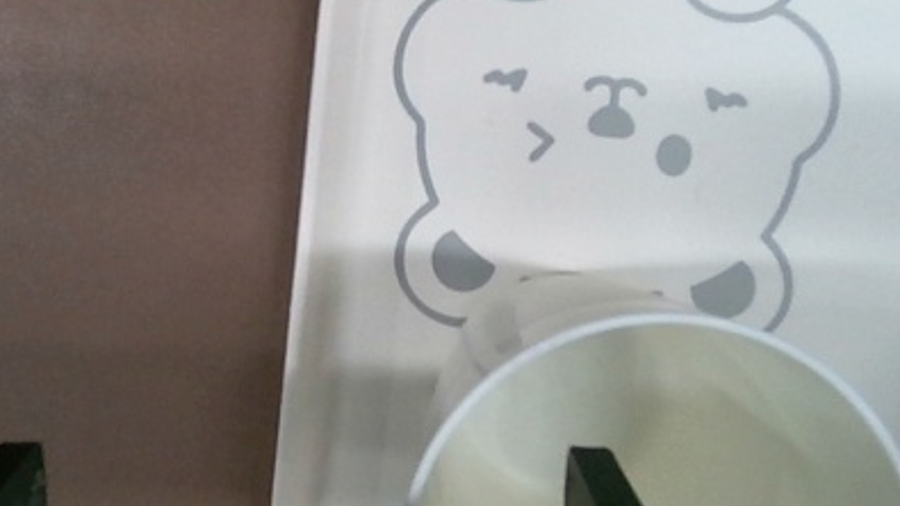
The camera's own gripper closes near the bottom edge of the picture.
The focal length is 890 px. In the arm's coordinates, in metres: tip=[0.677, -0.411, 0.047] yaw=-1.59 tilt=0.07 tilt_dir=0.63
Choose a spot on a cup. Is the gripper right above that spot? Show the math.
Cup: pixel (759, 463)
Going straight down, the gripper lands at: (326, 412)
Gap right in the image ≈ 0.094 m
Gap up in the image ≈ -0.004 m
Image right, in the arm's axes = (cos(yaw), sin(yaw)) = (cos(-1.59), sin(-1.59)) = (-0.019, -1.000)
Image up, in the arm's axes = (-sin(yaw), cos(yaw)) = (1.000, -0.019)
Move = gap right · image right + gap up · image up = 0.094 · (-0.019, -1.000) + (-0.004) · (1.000, -0.019) = (-0.006, -0.094) m
New position = tip + move = (0.677, -0.411) + (-0.006, -0.094) = (0.671, -0.505) m
Distance to move = √((-0.006)² + (-0.094)²) = 0.094 m
Lined up (within 0.02 m)? 0.094 ≥ 0.02, so no
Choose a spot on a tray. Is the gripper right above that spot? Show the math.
Tray: pixel (791, 115)
Going straight down, the gripper lands at: (326, 412)
Gap right in the image ≈ 0.111 m
Gap up in the image ≈ 0.070 m
Image right, in the arm's axes = (cos(yaw), sin(yaw)) = (cos(-1.59), sin(-1.59)) = (-0.019, -1.000)
Image up, in the arm's axes = (-sin(yaw), cos(yaw)) = (1.000, -0.019)
Move = gap right · image right + gap up · image up = 0.111 · (-0.019, -1.000) + 0.070 · (1.000, -0.019) = (0.068, -0.112) m
New position = tip + move = (0.677, -0.411) + (0.068, -0.112) = (0.745, -0.523) m
Distance to move = √(0.068² + (-0.112)²) = 0.131 m
Lined up (within 0.02 m)? 0.131 ≥ 0.02, so no
